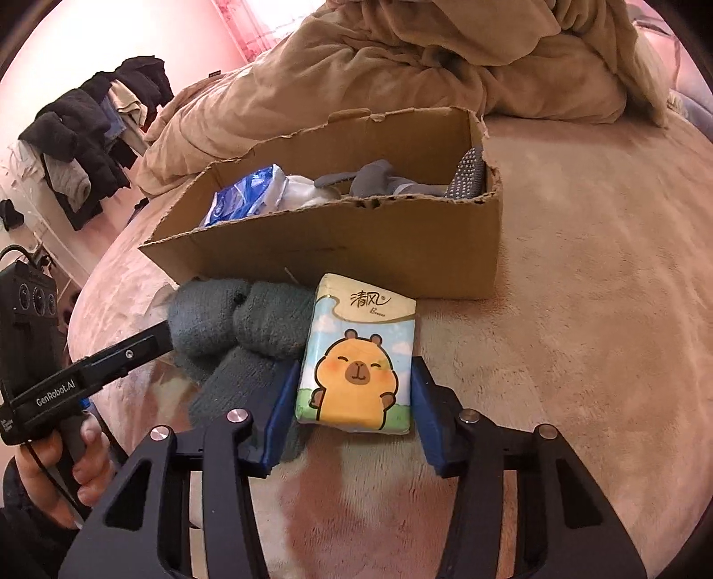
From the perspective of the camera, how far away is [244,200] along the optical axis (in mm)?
167

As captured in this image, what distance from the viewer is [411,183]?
15.8 cm

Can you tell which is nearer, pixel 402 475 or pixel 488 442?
pixel 488 442

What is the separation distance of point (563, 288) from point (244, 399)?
0.585ft

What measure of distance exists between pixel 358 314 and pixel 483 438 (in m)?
0.069

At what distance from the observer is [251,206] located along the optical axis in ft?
0.517

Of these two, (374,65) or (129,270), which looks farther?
(129,270)

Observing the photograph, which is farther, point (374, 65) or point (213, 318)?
point (374, 65)

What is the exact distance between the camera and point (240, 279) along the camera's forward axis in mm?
142

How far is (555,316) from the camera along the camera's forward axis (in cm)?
11.3

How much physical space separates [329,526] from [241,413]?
79 mm

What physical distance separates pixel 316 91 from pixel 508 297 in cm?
34.5

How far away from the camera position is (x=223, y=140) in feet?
1.358

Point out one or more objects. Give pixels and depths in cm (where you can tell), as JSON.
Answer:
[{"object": "brown duvet", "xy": [445, 58]}, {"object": "blue pack", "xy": [245, 196], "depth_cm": 16.9}, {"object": "grey-green knitted glove", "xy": [250, 329], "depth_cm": 12.7}, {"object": "cartoon capybara", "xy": [356, 356], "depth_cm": 10.4}, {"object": "beige plush bed cover", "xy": [601, 290]}, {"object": "rack", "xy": [84, 147]}]

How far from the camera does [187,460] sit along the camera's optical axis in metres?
0.059

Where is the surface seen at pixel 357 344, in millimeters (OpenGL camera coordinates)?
(2, -21, -107)

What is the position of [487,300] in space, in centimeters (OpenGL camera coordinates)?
(7.2, -0.5, -13.3)

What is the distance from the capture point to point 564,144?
204mm
